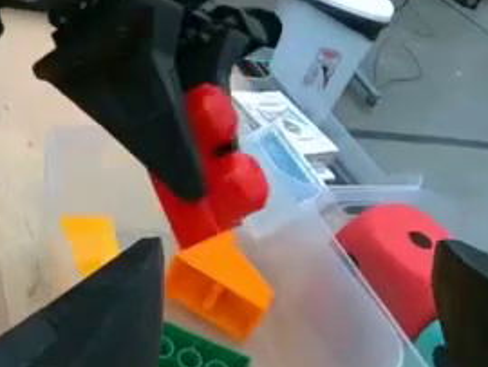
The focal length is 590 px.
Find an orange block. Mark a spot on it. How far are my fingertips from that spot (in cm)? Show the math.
Where the fingertips would meet: pixel (309, 264), depth ~ 10.9 cm
Orange block: pixel (215, 284), depth ~ 34.6 cm
Forward = object depth - fingertip depth = 34.6 - 10.9 = 23.7 cm
Right of the fingertips ~ -3.2 cm
Down from the fingertips ~ 5.3 cm
Straight-line distance = sqrt(forward**2 + right**2 + down**2) = sqrt(23.7**2 + (-3.2)**2 + 5.3**2) = 24.5 cm
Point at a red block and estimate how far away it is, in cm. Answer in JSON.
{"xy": [393, 235], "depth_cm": 37.7}
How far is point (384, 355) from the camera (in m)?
0.297
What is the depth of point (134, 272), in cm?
8.9
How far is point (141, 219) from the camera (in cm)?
40.4
